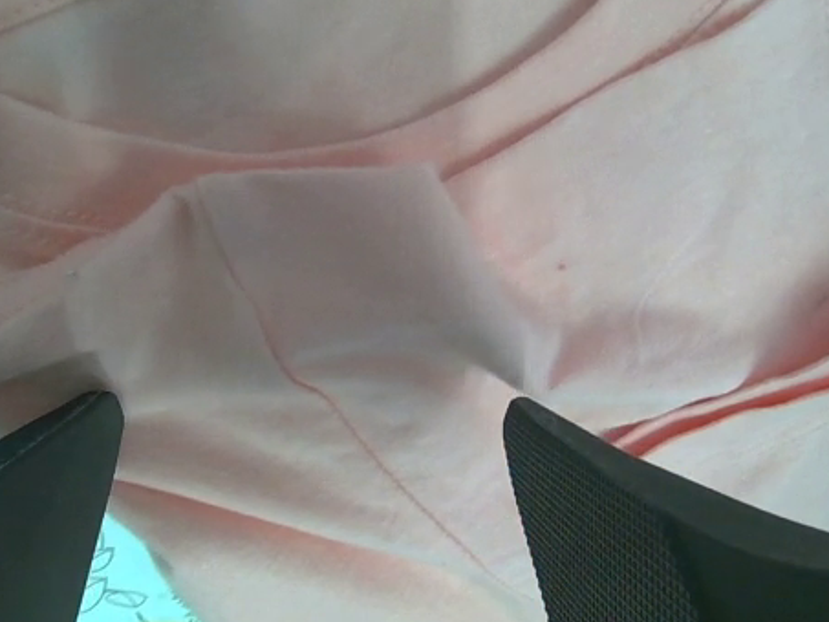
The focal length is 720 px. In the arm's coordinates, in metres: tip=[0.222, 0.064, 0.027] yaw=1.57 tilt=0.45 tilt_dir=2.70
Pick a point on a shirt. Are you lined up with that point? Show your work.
Shirt: pixel (344, 302)
Where the gripper would land: (302, 407)
Offset right in the picture ≈ 0.009 m
Offset up in the picture ≈ 0.023 m
Picture right, in the arm's axes = (cos(yaw), sin(yaw)) = (cos(1.57), sin(1.57)) = (0.001, 1.000)
Picture up, in the arm's axes = (-sin(yaw), cos(yaw)) = (-1.000, 0.001)
Move = offset right · picture right + offset up · picture up = 0.009 · (0.001, 1.000) + 0.023 · (-1.000, 0.001) = (-0.023, 0.009) m
New position = tip + move = (0.222, 0.064) + (-0.023, 0.009) = (0.199, 0.073) m
Length of the move = √((-0.023)² + 0.009²) = 0.025 m
Lined up (within 0.02 m)? 0.025 ≥ 0.02, so no
